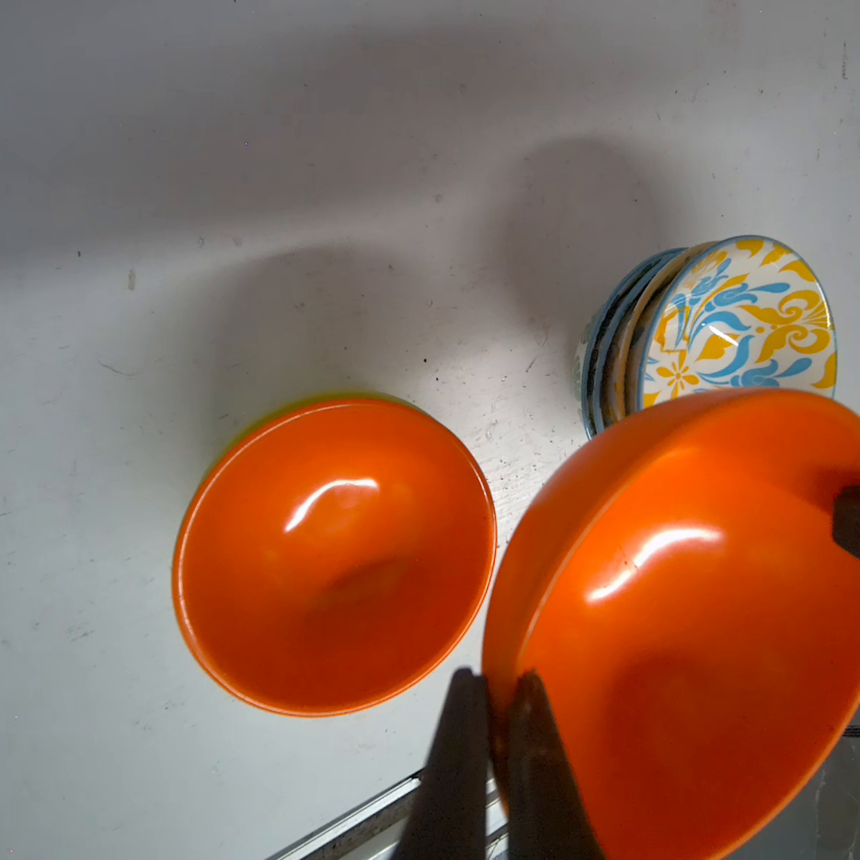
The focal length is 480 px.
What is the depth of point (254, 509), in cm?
18.8
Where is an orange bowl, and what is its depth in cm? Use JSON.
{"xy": [335, 547], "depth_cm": 22.3}
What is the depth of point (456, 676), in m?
0.092
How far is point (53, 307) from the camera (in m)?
0.189
